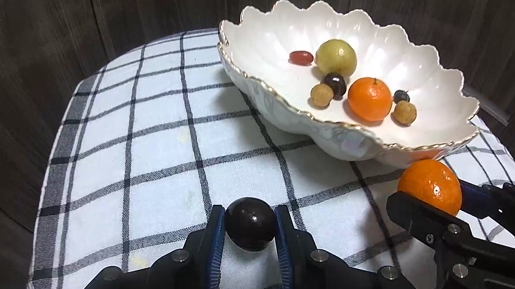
<question>Give me the width of the glossy dark round plum, please. A rough figure will do.</question>
<answer>From the image, the width of the glossy dark round plum is estimated at 3cm.</answer>
<question>Range to the glossy dark round plum? A rough figure will do.</question>
<answer>The camera sees the glossy dark round plum at a depth of 10cm.</answer>
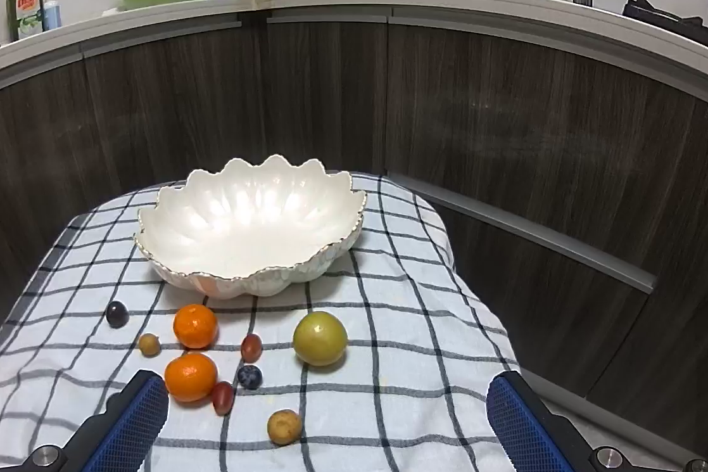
<question>Give me the width of the green fruit, please. A rough figure will do.</question>
<answer>From the image, the width of the green fruit is estimated at 5cm.</answer>
<question>Range to the green fruit? A rough figure will do.</question>
<answer>The camera sees the green fruit at a depth of 32cm.</answer>
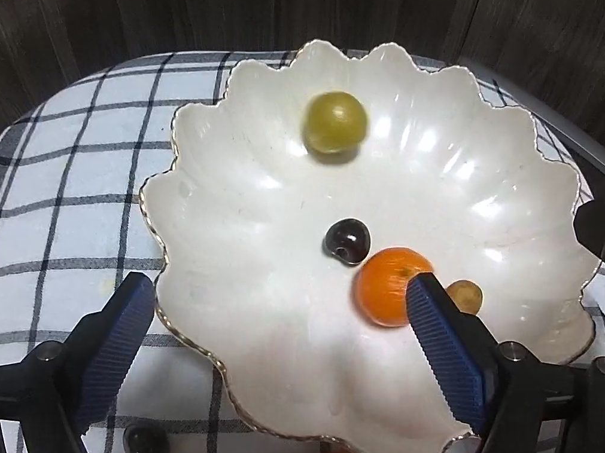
<question>Range to the green fruit? A rough figure will do.</question>
<answer>The camera sees the green fruit at a depth of 24cm.</answer>
